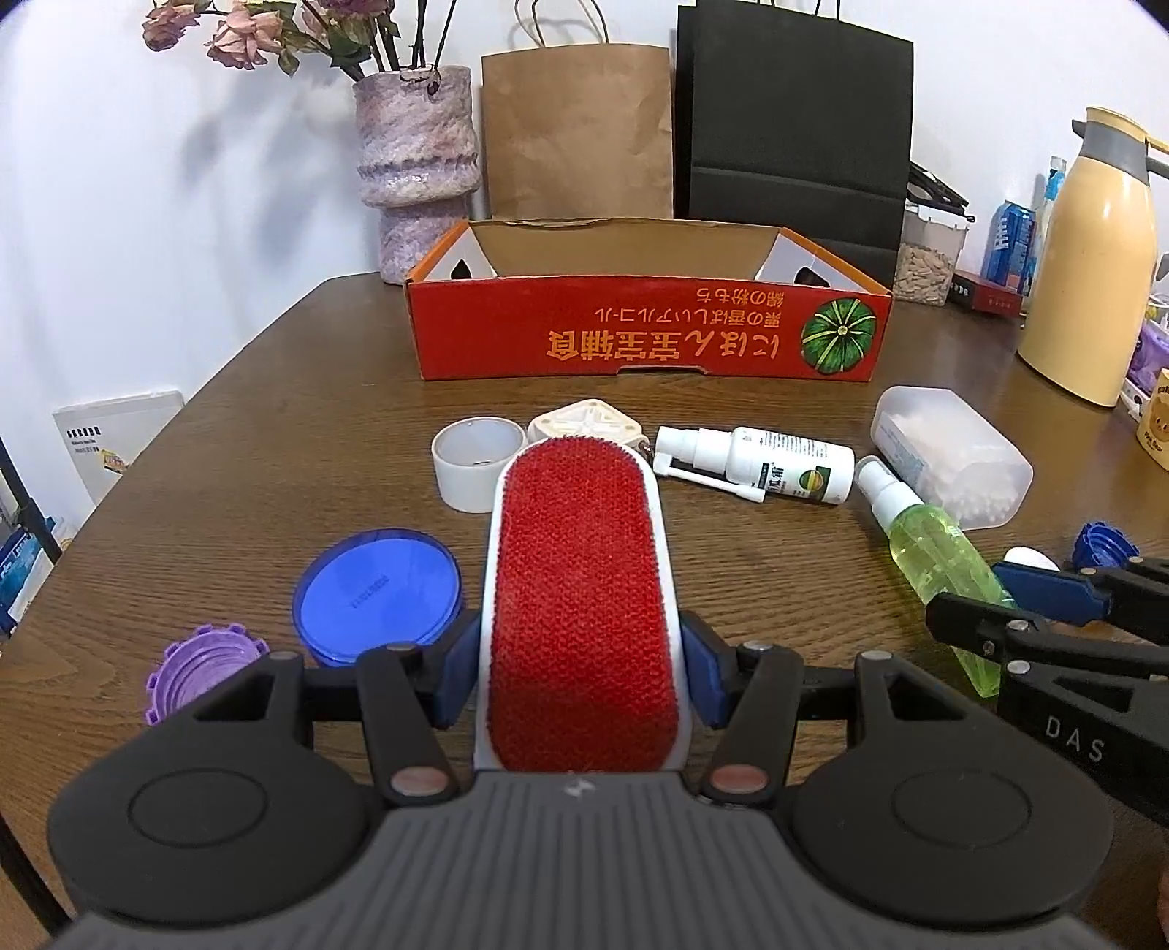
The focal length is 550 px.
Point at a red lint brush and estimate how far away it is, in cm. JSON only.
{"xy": [581, 607], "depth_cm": 13.7}
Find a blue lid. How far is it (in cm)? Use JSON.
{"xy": [377, 596], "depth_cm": 17.8}
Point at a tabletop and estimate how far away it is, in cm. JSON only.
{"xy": [293, 439], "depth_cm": 30.1}
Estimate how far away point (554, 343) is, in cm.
33.5
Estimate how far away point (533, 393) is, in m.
0.334
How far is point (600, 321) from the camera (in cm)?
32.6
